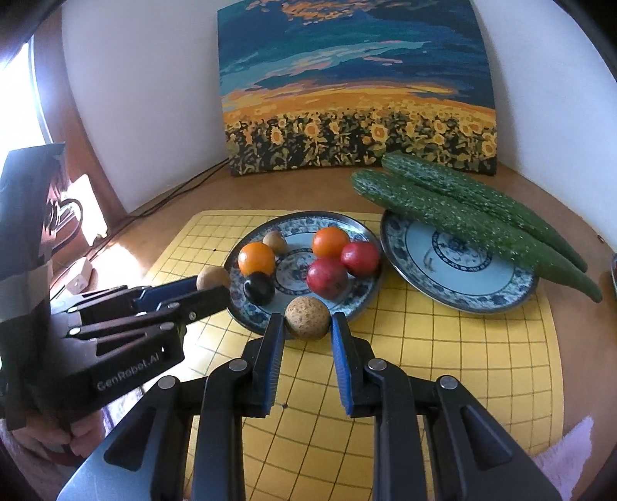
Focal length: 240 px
3D distance between the blue-patterned plate @ (467, 279) and the round tan speckled fruit @ (307, 315)	0.154 meters
the sunflower-field painting @ (335, 82)/the round tan speckled fruit @ (307, 315) farther from lens	The sunflower-field painting
the round tan speckled fruit @ (307, 315) aperture needed	0.022 meters
